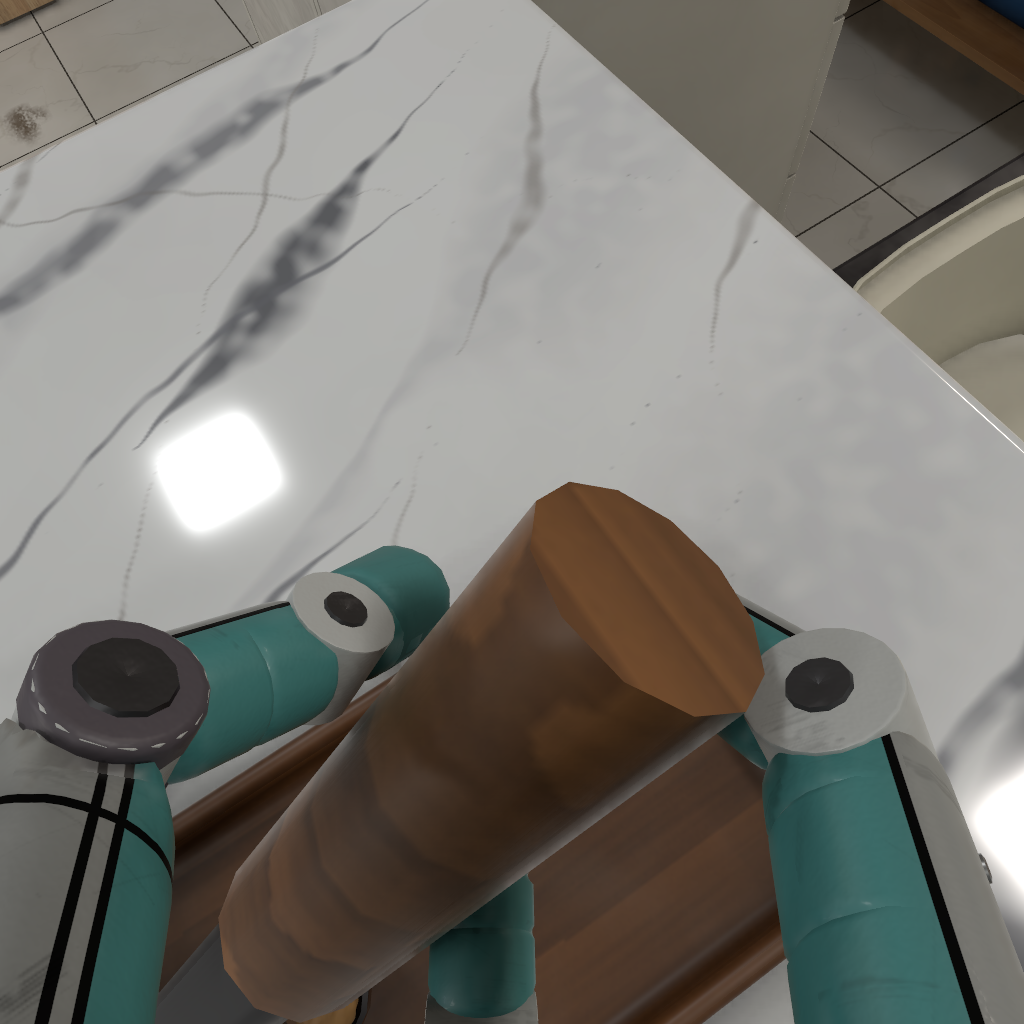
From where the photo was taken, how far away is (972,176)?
5.070 ft

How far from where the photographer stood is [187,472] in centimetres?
37.2

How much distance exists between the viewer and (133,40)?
1983 millimetres

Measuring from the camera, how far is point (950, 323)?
1.826 feet

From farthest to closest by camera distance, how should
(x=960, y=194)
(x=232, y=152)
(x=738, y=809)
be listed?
(x=960, y=194)
(x=232, y=152)
(x=738, y=809)

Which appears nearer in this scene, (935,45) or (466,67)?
(466,67)

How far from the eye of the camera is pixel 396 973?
264 millimetres

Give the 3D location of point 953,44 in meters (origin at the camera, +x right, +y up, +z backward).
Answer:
(0.826, 0.875, -1.414)

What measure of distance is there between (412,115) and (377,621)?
1.474ft

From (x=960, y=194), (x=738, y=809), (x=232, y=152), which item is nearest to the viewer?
(x=738, y=809)

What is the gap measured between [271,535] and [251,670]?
0.290m

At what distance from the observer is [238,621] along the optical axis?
0.267 ft

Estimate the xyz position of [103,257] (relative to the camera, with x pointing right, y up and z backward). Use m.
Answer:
(-0.236, 0.147, -0.436)

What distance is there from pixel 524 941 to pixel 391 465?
0.910 ft

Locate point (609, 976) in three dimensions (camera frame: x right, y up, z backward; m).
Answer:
(0.033, -0.159, -0.258)

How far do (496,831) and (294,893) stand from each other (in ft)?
0.114

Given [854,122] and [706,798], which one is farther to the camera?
[854,122]

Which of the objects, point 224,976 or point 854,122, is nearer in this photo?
point 224,976

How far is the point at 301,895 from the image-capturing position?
0.294 ft

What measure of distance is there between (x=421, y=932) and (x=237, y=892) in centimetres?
3.4

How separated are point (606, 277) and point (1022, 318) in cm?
39.5

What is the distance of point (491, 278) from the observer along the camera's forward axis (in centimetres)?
40.4

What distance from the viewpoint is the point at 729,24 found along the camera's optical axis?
0.746 m
